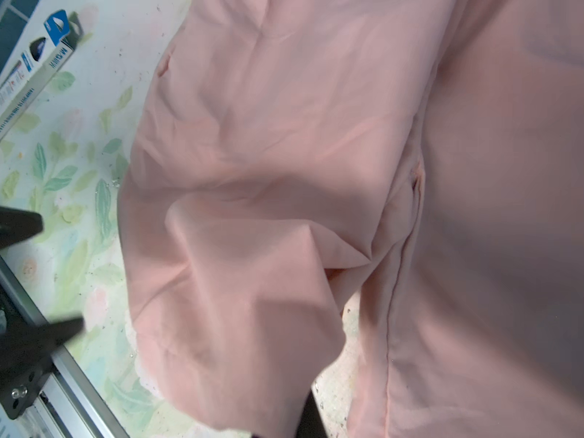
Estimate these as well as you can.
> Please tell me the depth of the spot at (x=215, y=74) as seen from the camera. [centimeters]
The z-distance from the camera to the spot at (x=215, y=74) is 19.4 cm.
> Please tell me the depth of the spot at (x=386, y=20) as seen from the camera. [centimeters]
The z-distance from the camera to the spot at (x=386, y=20) is 15.2 cm.
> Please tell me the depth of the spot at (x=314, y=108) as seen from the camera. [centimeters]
The z-distance from the camera to the spot at (x=314, y=108) is 16.6 cm.
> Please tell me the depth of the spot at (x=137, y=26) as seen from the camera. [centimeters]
The z-distance from the camera to the spot at (x=137, y=26) is 29.5 cm.
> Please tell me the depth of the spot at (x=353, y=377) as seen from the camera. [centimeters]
The z-distance from the camera to the spot at (x=353, y=377) is 18.1 cm.
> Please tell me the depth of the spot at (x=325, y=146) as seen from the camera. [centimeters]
The z-distance from the camera to the spot at (x=325, y=146) is 15.7 cm.
